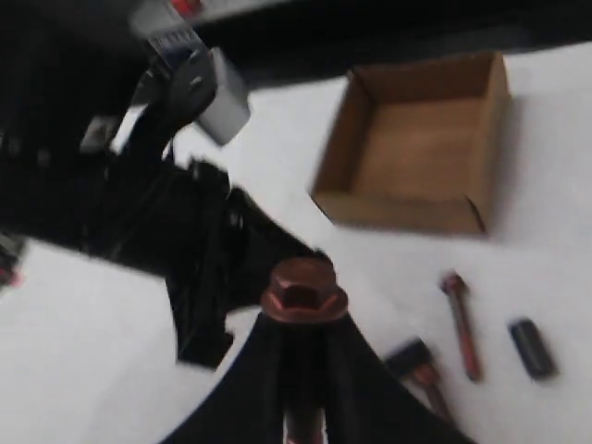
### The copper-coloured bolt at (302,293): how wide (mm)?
17 mm

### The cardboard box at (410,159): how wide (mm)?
156 mm

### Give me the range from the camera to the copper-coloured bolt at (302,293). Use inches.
3.9 in

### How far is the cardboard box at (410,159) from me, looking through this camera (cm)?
42.7 cm

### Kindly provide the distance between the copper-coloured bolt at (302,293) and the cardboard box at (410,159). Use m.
0.350 m

